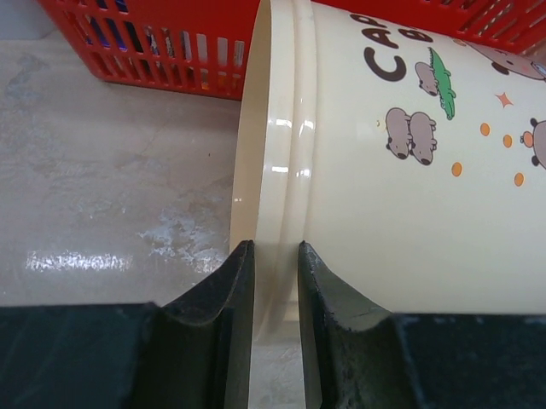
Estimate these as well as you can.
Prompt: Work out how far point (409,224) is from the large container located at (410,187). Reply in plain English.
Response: I get 15 millimeters.

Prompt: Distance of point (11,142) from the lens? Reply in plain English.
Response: Roughly 332 millimeters from the viewpoint.

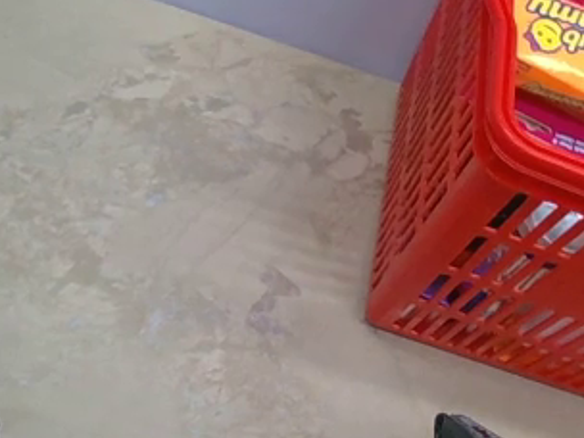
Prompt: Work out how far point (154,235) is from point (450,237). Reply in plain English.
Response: I get 220 millimeters.

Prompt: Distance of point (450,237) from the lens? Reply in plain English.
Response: Roughly 435 millimeters from the viewpoint.

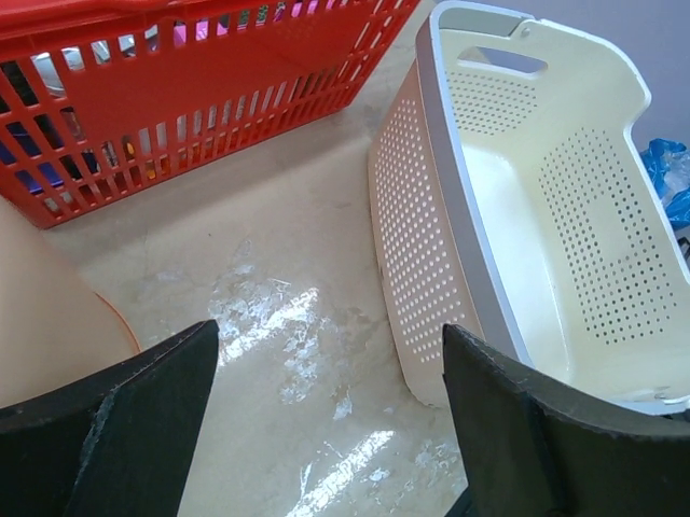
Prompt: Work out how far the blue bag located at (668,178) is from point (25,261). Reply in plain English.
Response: I get 651 millimeters.

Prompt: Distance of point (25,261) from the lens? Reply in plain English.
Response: Roughly 164 millimeters from the viewpoint.

